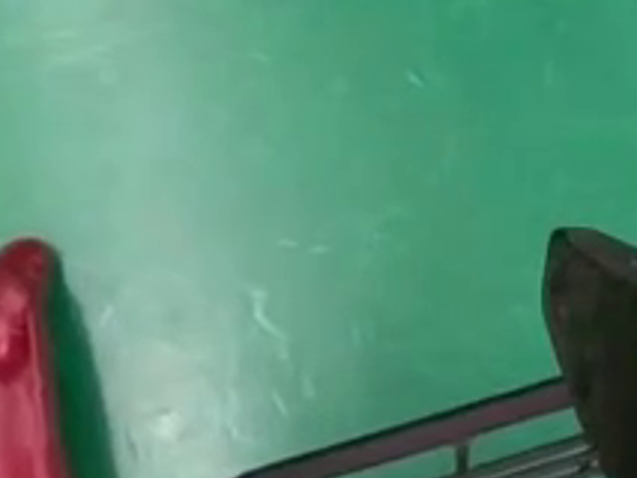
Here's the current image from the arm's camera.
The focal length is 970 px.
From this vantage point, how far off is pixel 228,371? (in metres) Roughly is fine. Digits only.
0.29
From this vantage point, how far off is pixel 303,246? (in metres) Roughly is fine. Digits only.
0.30
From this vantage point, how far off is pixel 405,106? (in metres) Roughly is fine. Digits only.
0.31
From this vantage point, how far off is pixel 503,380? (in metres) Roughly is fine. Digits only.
0.29
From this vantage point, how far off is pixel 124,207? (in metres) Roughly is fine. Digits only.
0.31
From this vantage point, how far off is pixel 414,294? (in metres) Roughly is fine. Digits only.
0.29
